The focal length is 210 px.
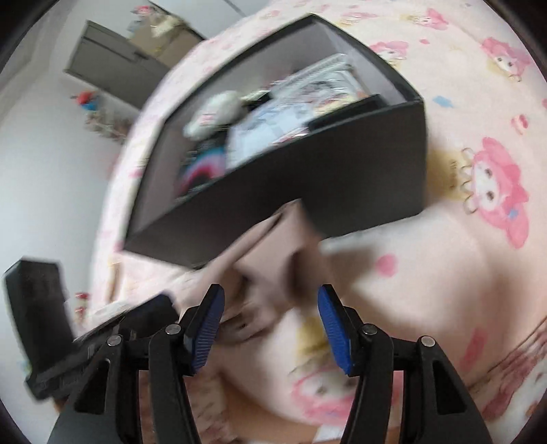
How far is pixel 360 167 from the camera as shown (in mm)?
91

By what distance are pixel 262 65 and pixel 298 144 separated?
0.769 feet

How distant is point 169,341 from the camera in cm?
6.6

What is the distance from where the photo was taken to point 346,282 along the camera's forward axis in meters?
0.142

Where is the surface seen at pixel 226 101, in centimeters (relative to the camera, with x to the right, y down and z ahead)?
(-5.5, -16.5, 22.1)

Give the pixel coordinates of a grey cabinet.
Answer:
(113, 65)

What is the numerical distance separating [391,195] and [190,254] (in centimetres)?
18.9

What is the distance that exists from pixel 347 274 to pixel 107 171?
2.687m

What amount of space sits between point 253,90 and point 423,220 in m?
0.273

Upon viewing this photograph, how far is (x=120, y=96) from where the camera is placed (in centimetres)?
186.6

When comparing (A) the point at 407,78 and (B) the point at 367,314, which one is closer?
(B) the point at 367,314

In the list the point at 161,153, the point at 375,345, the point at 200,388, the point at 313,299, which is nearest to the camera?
the point at 375,345

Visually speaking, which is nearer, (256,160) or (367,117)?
(367,117)

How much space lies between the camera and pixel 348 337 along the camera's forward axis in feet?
0.227

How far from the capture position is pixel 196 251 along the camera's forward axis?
0.197 metres

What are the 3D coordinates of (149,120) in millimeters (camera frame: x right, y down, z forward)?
(-528, -492, 710)

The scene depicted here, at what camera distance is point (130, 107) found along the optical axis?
2.058 metres

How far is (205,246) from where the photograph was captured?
0.183 m
